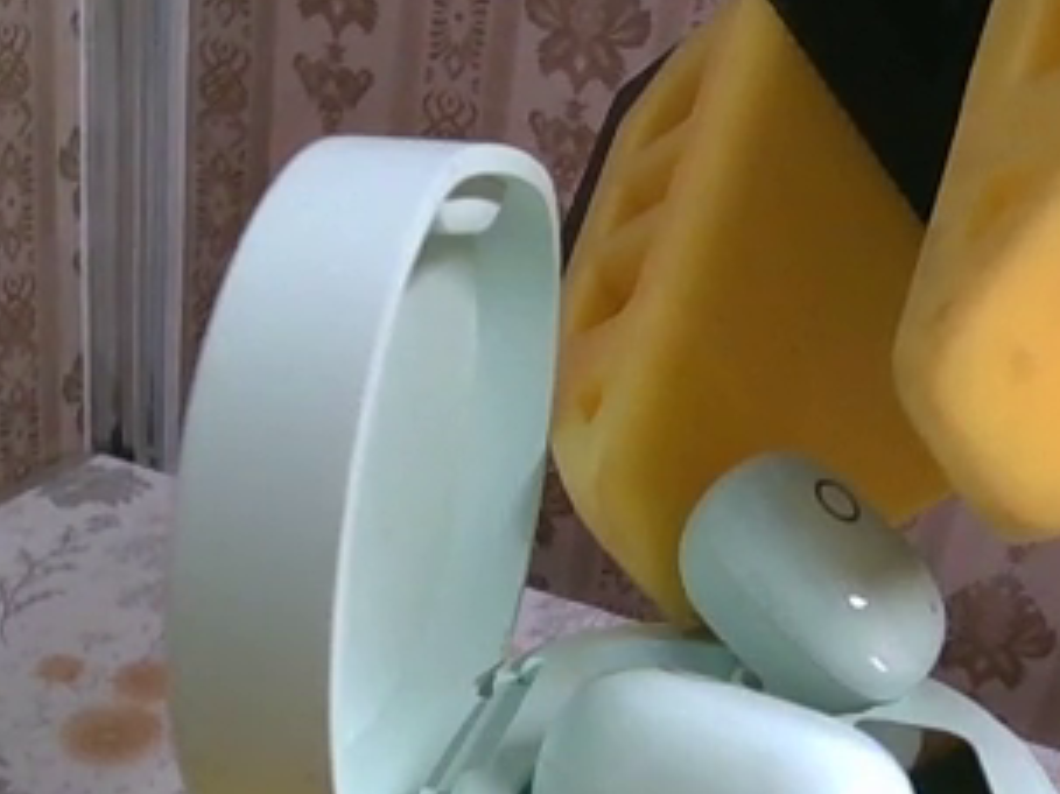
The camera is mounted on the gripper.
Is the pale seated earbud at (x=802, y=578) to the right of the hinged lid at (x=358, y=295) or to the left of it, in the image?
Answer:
Right
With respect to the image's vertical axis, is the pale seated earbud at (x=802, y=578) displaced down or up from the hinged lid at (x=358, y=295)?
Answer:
Down
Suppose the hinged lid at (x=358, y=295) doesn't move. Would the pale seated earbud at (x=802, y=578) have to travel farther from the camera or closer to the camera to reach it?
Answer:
Closer
